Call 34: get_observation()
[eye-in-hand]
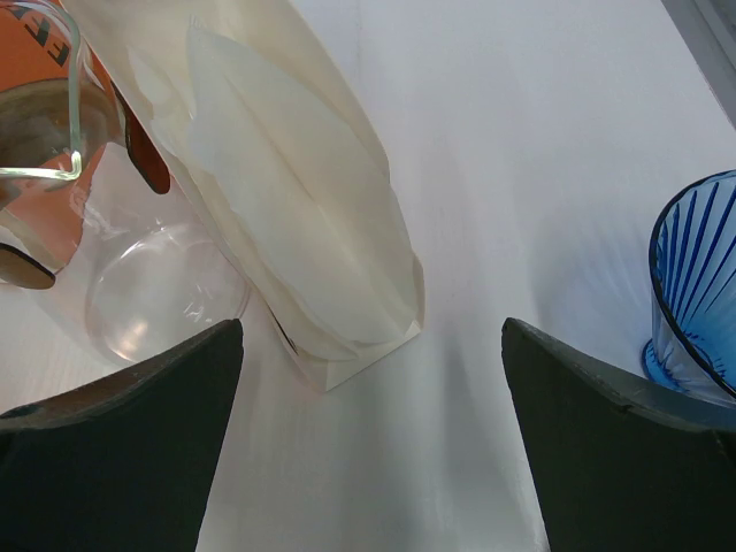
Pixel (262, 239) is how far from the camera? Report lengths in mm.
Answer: 155 mm
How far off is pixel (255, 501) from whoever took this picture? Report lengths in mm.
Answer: 189 mm
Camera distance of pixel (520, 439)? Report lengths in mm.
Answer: 195 mm
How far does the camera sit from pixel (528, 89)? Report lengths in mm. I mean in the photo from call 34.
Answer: 299 mm
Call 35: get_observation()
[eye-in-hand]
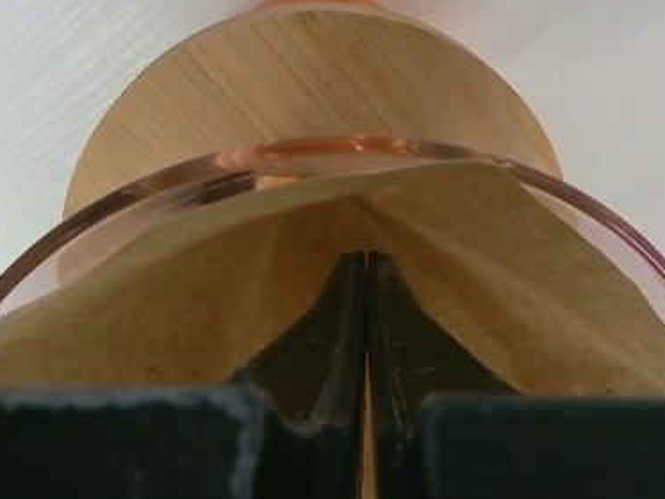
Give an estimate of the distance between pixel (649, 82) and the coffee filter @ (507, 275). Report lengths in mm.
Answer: 218 mm
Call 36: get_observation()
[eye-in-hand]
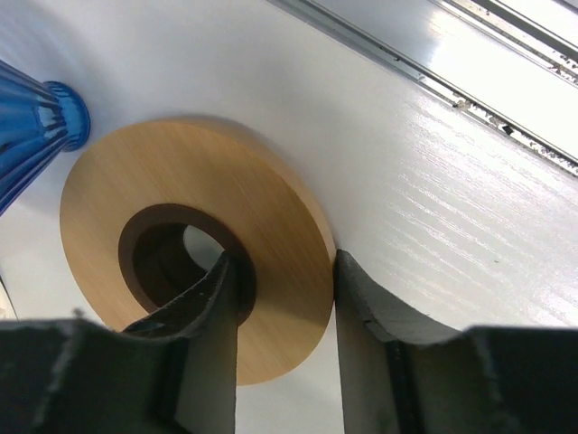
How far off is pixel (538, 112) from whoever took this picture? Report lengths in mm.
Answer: 124 mm
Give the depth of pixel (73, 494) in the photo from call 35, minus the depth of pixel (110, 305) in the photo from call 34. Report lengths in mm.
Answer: -204 mm
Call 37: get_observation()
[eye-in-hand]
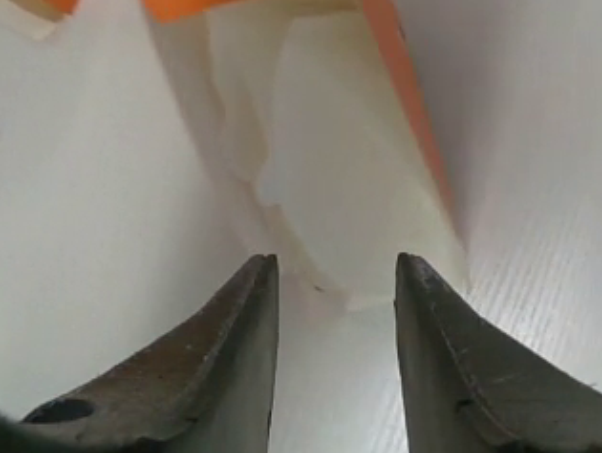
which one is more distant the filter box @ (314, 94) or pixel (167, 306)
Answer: Pixel (167, 306)
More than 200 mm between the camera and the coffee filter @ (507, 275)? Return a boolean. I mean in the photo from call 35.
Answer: False
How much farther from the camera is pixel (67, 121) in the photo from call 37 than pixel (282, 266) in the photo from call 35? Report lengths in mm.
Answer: 219 mm
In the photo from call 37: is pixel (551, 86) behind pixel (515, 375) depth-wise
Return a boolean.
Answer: True
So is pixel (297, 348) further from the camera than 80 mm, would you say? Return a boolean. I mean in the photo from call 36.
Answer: True
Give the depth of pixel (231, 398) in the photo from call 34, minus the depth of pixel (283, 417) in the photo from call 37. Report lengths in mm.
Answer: -199 mm
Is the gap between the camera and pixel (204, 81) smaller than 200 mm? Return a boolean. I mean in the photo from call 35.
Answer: True
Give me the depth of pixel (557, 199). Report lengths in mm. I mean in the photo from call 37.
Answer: 308 mm
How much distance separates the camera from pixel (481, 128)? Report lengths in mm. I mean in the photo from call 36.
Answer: 126 mm
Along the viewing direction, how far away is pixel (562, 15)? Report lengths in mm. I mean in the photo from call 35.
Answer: 280 mm
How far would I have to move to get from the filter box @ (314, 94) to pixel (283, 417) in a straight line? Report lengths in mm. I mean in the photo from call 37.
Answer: 176 mm
